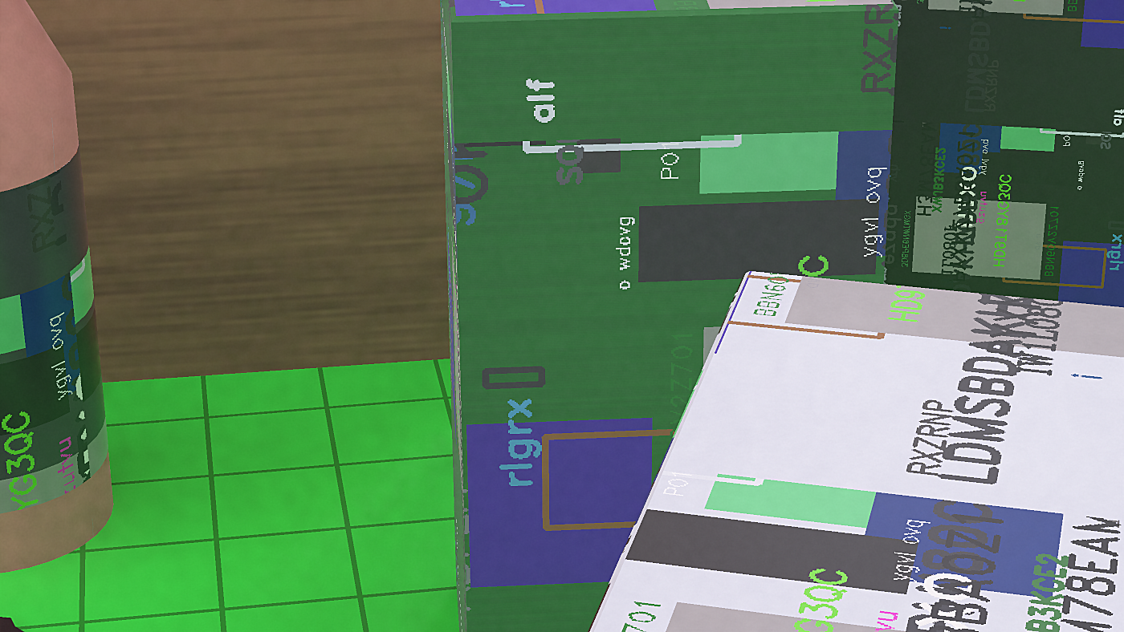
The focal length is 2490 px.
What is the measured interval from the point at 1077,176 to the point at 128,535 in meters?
0.234

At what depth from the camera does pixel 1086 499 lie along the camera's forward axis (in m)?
0.236

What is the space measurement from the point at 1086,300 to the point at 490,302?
0.229 m

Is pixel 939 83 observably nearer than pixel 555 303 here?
No

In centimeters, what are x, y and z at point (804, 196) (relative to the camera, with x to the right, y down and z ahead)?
(4.0, -2.0, 40.6)

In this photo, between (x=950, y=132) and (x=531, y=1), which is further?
(x=950, y=132)

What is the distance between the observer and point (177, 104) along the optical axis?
0.603m

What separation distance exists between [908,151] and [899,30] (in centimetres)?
3.0

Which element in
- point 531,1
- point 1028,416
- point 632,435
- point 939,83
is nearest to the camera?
point 1028,416

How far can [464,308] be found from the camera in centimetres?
41.1

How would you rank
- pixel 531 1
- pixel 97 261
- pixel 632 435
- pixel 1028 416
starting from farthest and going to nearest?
pixel 97 261
pixel 632 435
pixel 531 1
pixel 1028 416

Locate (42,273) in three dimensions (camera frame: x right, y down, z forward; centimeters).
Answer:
(-11.0, -0.9, 52.7)

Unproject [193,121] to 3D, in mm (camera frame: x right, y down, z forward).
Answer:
(-90, -47, 605)

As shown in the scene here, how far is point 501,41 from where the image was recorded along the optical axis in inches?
15.40

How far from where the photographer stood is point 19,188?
516mm

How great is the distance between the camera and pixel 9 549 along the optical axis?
21.54 inches

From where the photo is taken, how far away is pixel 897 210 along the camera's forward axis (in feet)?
1.943

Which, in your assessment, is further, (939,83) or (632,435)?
(939,83)

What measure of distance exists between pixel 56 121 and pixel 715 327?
174mm

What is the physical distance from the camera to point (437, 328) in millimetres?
639

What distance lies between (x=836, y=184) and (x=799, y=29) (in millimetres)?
28

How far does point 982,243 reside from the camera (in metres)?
0.592

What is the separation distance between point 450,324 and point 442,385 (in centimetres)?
13.6
